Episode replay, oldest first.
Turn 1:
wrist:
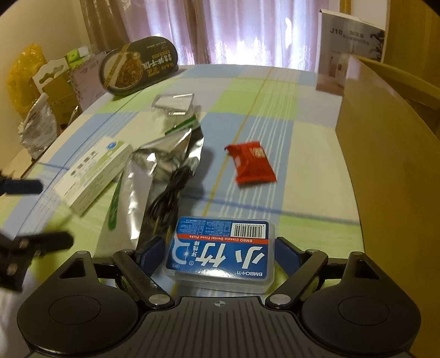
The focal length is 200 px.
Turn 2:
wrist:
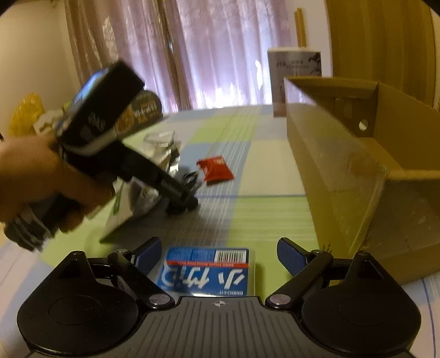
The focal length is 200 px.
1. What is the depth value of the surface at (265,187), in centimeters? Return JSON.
{"result_cm": 28.6}
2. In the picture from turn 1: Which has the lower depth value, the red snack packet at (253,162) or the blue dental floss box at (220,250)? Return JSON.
{"result": "blue dental floss box"}
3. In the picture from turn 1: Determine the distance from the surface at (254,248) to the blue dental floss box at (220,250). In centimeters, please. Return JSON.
{"result_cm": 2.2}
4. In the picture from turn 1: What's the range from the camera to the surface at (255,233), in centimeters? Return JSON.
{"result_cm": 13.5}
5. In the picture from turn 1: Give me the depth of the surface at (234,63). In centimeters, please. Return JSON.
{"result_cm": 121.9}
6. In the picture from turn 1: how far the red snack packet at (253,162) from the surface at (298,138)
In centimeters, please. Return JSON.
{"result_cm": 9.9}
